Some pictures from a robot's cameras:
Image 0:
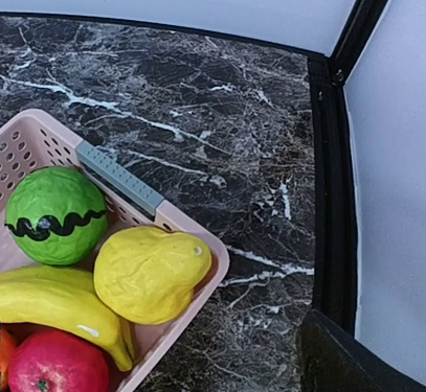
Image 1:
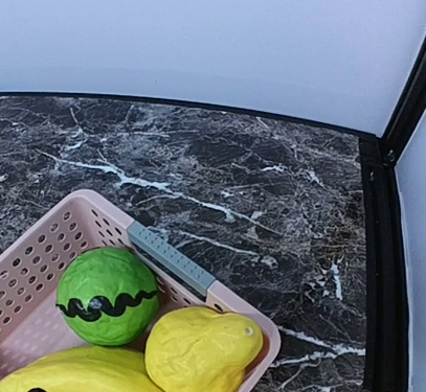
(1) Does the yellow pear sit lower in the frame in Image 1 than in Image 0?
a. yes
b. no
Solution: a.
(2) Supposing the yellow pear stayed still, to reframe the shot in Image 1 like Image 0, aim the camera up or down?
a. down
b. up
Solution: a.
